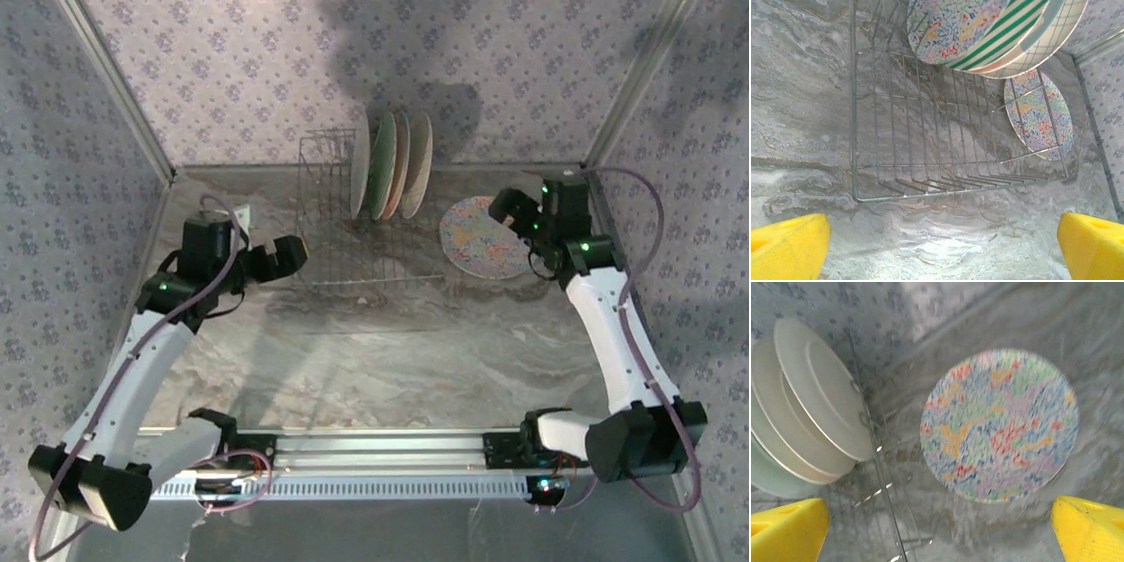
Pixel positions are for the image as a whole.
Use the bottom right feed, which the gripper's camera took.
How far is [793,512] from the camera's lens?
0.08 metres

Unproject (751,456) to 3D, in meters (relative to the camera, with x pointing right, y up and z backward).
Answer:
(-0.259, -0.047, -0.312)

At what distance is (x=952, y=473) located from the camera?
37.4 centimetres

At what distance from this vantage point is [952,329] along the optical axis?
48.2cm

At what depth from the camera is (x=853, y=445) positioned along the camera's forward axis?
0.33 meters

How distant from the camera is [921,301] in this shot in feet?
1.50

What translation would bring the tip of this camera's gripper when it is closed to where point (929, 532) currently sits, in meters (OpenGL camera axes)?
(-0.015, -0.142, -0.272)

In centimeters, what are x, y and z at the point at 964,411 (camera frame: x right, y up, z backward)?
(4.6, 1.9, -40.1)

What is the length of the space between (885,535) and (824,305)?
425 mm

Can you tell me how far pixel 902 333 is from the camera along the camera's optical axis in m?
0.51

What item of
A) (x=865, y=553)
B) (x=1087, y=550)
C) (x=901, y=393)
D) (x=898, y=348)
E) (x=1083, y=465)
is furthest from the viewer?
(x=898, y=348)

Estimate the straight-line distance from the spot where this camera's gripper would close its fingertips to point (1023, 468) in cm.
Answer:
26.7

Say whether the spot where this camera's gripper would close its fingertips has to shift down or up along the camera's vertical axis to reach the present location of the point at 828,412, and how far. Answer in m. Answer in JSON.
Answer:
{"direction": "up", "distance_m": 0.048}

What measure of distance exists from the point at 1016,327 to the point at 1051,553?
36.0 cm

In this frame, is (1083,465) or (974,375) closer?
(1083,465)

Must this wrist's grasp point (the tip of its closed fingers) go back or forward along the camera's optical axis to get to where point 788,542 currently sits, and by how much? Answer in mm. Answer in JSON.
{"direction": "back", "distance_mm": 22}

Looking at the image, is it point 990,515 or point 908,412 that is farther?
point 908,412

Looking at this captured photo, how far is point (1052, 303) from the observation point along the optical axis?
0.40 meters

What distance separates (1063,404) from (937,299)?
0.32 m

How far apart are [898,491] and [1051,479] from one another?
257mm

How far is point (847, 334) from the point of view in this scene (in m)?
0.47

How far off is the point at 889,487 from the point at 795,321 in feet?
1.02

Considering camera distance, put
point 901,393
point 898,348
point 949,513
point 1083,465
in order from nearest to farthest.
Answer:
point 1083,465 → point 949,513 → point 901,393 → point 898,348

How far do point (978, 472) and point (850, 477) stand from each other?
0.925ft

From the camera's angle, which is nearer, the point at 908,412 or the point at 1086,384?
the point at 1086,384

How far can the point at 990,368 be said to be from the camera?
404 mm

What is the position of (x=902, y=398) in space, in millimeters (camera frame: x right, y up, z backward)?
(-77, 51, -485)
